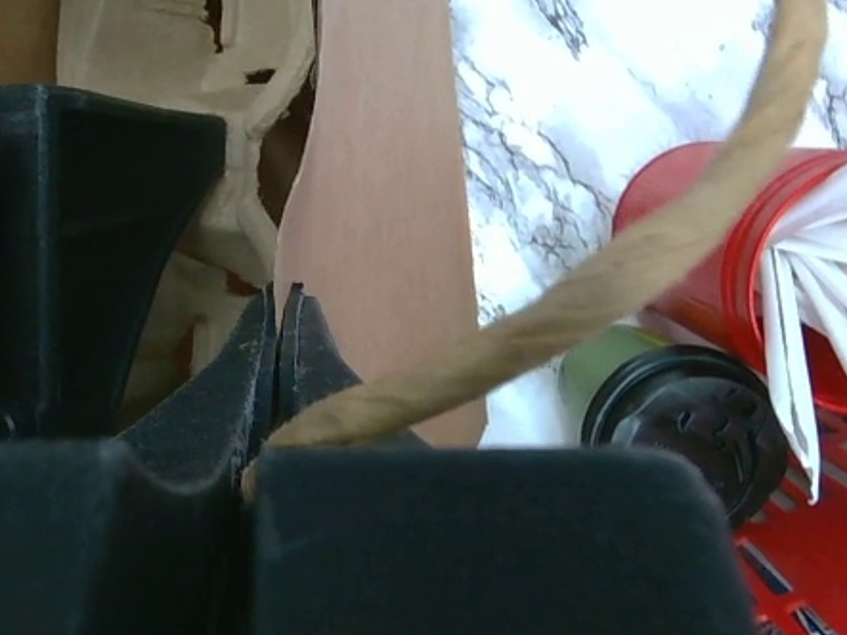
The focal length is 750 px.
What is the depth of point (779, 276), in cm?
33.6
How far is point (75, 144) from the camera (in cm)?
13.1
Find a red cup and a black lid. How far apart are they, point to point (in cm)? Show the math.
Red cup: pixel (716, 301), depth ≈ 31.5 cm
Black lid: pixel (685, 400), depth ≈ 32.7 cm
Offset in the image plane ≈ 4.6 cm
Depth offset = 32.7 - 31.5 = 1.2 cm
Distance = sqrt(offset in the image plane^2 + depth offset^2) = sqrt(4.6^2 + 1.2^2) = 4.8 cm
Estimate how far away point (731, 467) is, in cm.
33.4
